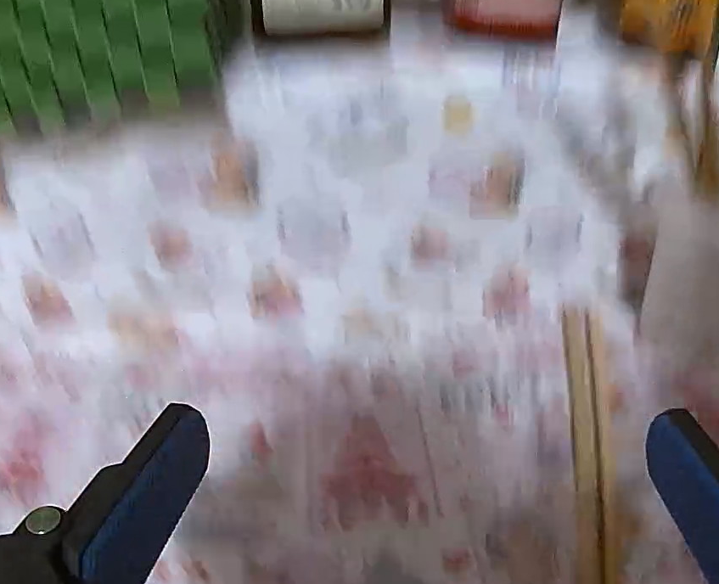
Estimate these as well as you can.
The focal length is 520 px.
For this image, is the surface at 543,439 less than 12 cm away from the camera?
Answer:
No.
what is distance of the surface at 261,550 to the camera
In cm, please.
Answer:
18.8 cm.
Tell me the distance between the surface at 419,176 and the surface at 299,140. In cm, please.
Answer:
6.1 cm.
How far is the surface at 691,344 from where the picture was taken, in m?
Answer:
0.241 m.
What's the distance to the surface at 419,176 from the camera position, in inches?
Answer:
9.7 in.
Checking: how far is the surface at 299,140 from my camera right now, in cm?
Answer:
22.8 cm.
